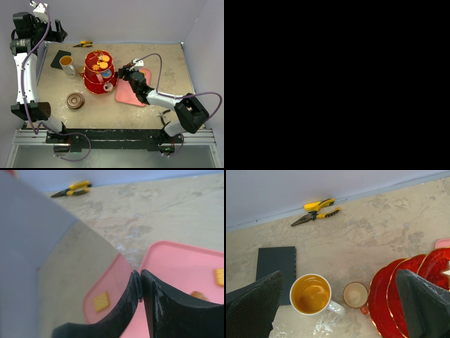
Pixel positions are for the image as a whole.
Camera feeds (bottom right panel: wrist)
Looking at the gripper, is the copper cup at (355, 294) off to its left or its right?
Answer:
right
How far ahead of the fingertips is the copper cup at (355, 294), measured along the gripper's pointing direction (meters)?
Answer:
0.169
